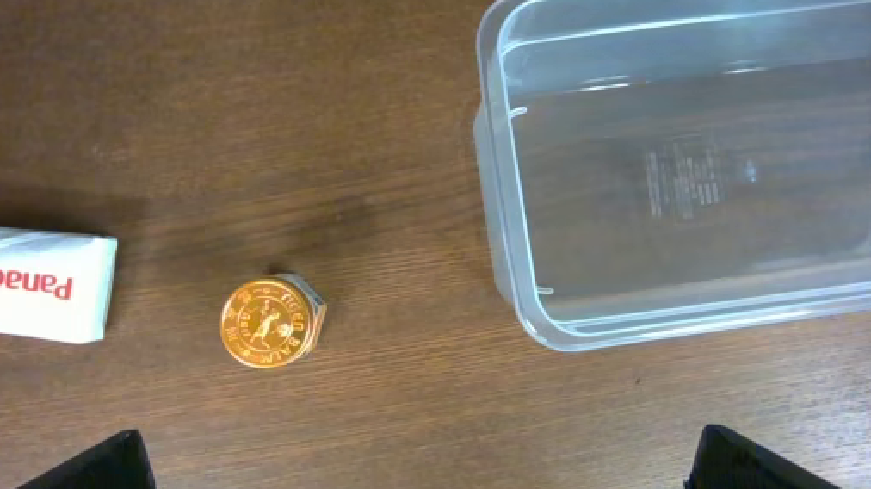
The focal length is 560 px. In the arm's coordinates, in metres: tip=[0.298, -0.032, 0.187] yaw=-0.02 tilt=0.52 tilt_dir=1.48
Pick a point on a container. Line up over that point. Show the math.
Container: pixel (725, 123)
Going straight down, the gripper lands at: (408, 351)
Error right in the picture ≈ 0.175 m
Error up in the picture ≈ 0.127 m
Picture right, in the arm's axes = (cos(yaw), sin(yaw)) = (cos(-0.02), sin(-0.02)) = (1.000, -0.020)
Picture up, in the arm's axes = (-sin(yaw), cos(yaw)) = (0.020, 1.000)
Move = error right × picture right + error up × picture up = 0.175 × (1.000, -0.020) + 0.127 × (0.020, 1.000) = (0.178, 0.123) m
New position = tip + move = (0.298, -0.032) + (0.178, 0.123) = (0.476, 0.091) m
Length of the move = √(0.178² + 0.123²) = 0.216 m
Lined up before moving (within 0.02 m)? 0.216 ≥ 0.02, so no
